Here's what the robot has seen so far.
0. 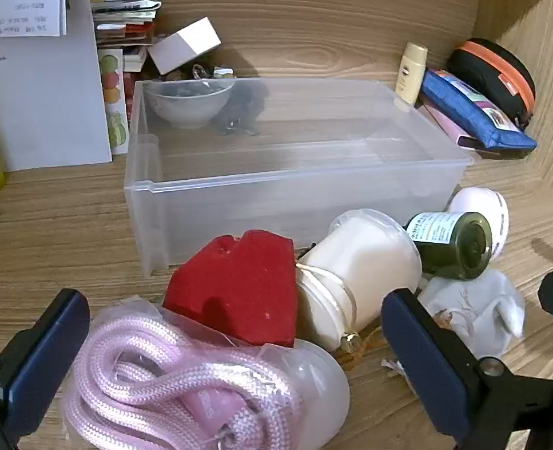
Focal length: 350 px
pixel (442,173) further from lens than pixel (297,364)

Yes

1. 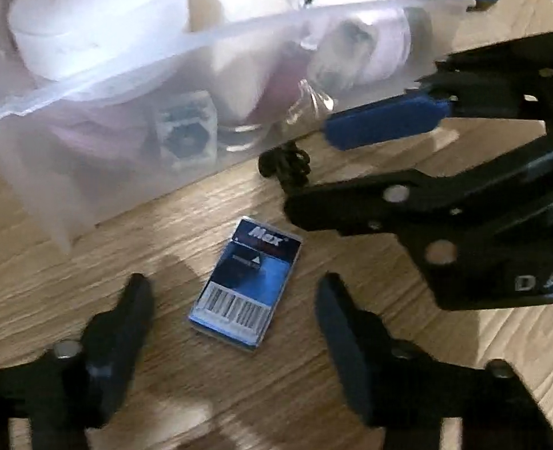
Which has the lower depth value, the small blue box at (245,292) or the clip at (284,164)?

The small blue box

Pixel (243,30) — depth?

Approximately 10 centimeters

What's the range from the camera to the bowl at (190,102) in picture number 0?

Approximately 31 centimeters

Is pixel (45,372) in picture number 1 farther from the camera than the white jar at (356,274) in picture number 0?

No

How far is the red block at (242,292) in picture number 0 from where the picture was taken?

Approximately 17 centimeters

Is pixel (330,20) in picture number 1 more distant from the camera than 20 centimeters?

No

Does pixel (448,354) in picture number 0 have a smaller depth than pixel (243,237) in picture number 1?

Yes

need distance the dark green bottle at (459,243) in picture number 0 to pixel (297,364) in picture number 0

Approximately 12 centimeters

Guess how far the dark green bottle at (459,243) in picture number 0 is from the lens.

Approximately 19 centimeters

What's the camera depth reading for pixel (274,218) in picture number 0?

Approximately 23 centimeters

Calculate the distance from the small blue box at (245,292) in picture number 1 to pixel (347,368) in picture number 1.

Approximately 5 centimeters

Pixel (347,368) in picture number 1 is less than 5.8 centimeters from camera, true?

No

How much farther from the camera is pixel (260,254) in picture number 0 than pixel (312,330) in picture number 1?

4 centimeters

